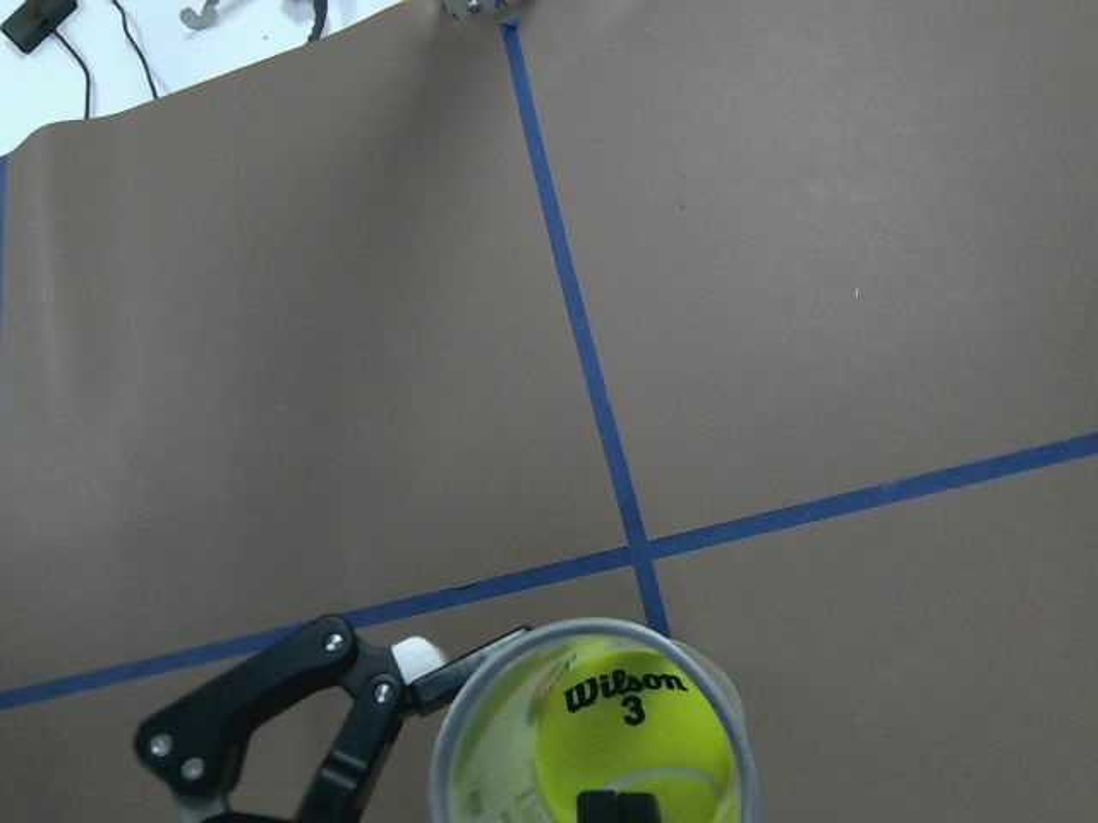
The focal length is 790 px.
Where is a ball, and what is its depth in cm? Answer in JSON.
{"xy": [589, 710], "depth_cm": 19.9}
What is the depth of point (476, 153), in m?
0.498
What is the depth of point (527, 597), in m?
0.411
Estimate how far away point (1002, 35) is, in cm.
44.3
